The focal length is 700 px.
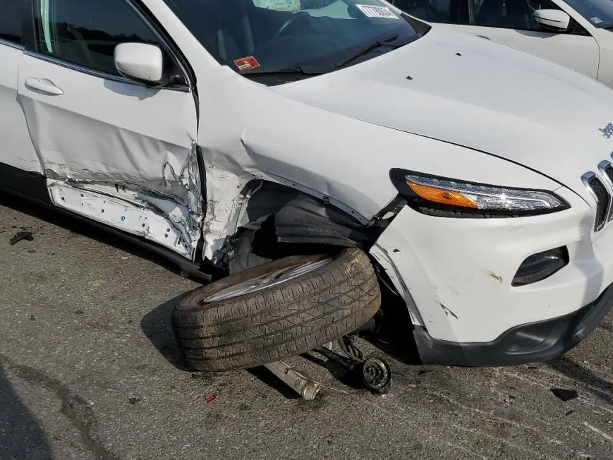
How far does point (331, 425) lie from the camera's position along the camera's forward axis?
9.03 feet

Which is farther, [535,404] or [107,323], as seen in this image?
[107,323]

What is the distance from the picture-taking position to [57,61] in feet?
11.7

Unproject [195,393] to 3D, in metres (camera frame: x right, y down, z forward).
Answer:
(-0.46, 0.68, 2.95)

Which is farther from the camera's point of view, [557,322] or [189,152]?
[189,152]

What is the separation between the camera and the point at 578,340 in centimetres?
275

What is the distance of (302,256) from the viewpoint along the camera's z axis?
116 inches

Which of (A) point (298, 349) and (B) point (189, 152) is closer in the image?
(A) point (298, 349)

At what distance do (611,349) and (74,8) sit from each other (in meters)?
3.08

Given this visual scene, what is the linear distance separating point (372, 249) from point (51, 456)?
1.40m

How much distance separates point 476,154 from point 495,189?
15 centimetres

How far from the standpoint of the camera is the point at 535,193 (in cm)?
250

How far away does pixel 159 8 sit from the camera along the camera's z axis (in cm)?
320

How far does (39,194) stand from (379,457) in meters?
2.46

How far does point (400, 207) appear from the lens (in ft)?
8.40

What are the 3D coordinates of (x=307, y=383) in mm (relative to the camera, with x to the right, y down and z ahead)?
(0, 607, 2842)

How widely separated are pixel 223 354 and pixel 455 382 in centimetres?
100

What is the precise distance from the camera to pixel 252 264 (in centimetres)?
314

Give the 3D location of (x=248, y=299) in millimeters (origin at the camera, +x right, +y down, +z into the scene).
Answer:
(-216, 256, 2619)

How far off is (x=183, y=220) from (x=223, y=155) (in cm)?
48

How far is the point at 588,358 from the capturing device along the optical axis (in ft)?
10.5
